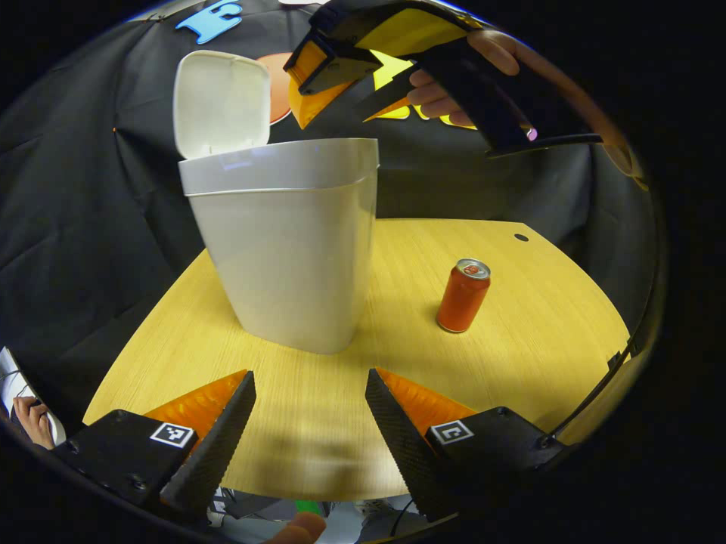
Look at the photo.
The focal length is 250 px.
Q1. Find the distance between pixel <246, 289> and the camera. I need it in centimeters. Use a full sentence.
A1. The z-distance from the camera to pixel <246, 289> is 27 cm.

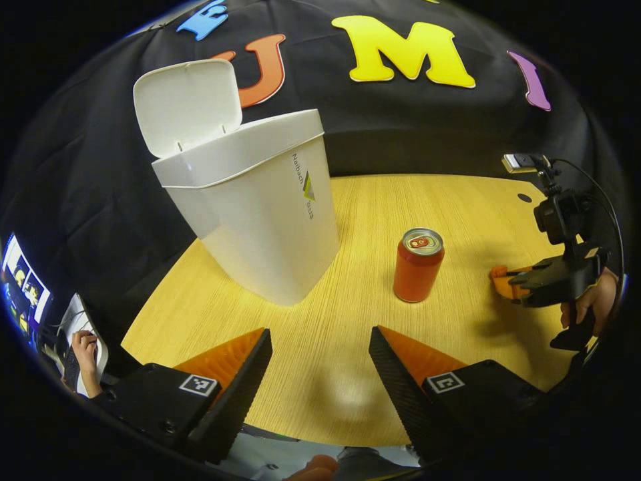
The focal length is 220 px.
Q2. Find the distance between the pop can located at <418, 265> and the camera. I need it in centimeters. Use a full sentence.
A2. The z-distance from the camera to the pop can located at <418, 265> is 24 cm.

